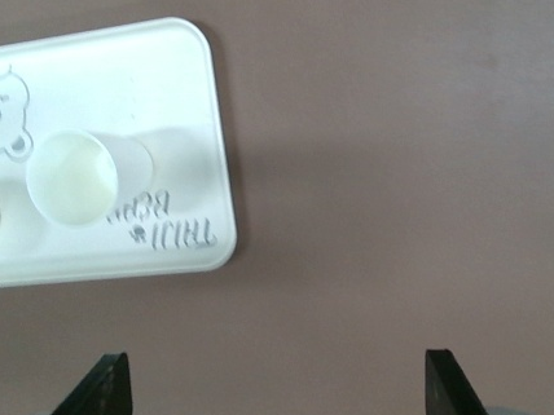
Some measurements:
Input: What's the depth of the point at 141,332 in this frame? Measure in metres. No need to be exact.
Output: 0.49 m.
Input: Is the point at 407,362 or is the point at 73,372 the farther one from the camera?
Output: The point at 73,372.
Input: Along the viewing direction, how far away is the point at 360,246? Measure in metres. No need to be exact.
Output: 0.43 m.
